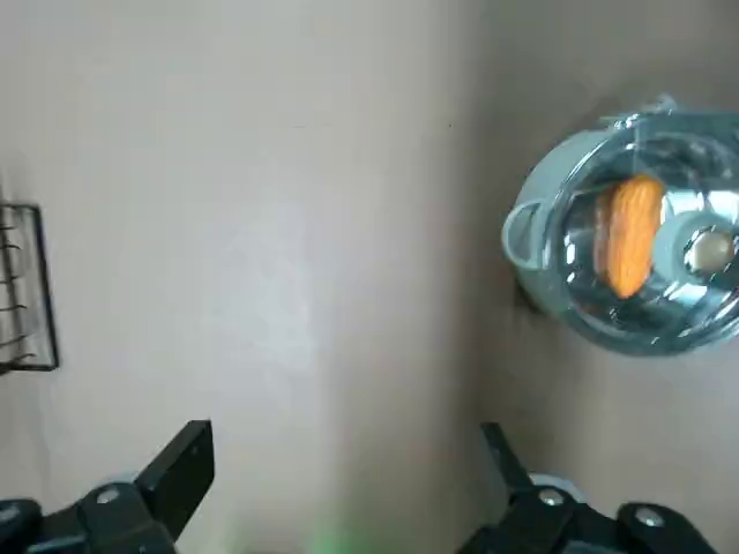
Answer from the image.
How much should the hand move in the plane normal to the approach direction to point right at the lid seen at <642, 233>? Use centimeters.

28.8 centimeters to the right, 6.3 centimeters up

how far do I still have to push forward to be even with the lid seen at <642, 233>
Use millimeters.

328 millimeters

